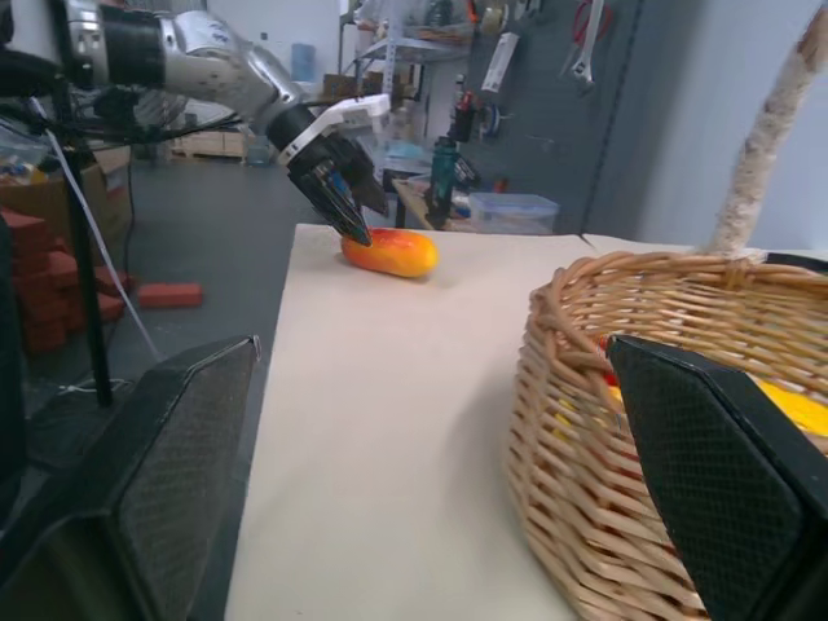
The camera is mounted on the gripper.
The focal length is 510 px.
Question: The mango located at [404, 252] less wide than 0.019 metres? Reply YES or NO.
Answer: NO

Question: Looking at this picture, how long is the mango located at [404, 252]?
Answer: 0.095 metres

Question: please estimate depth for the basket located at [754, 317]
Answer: 0.296 metres

